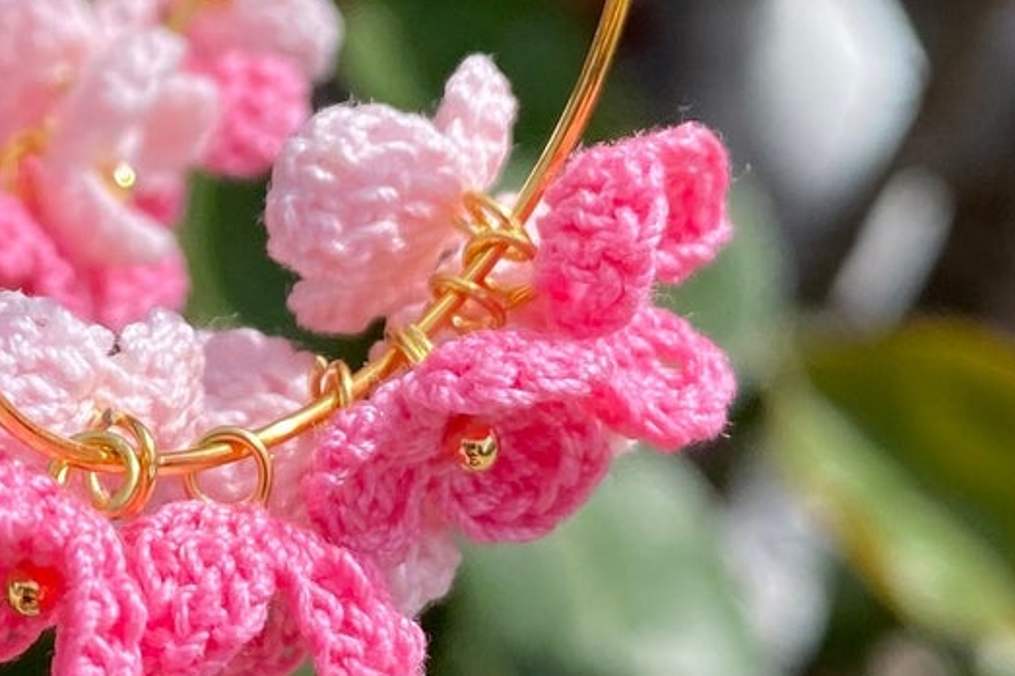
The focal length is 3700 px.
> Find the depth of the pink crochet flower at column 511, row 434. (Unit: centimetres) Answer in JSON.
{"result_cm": 13.4}
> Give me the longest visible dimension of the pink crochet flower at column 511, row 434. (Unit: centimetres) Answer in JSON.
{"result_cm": 1.6}
